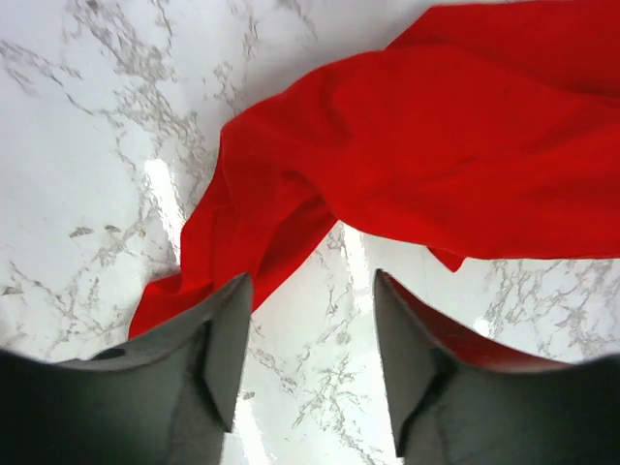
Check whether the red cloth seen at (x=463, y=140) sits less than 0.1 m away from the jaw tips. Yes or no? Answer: no
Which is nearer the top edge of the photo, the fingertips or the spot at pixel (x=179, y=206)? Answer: the spot at pixel (x=179, y=206)
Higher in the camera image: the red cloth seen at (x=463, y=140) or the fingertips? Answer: the red cloth seen at (x=463, y=140)
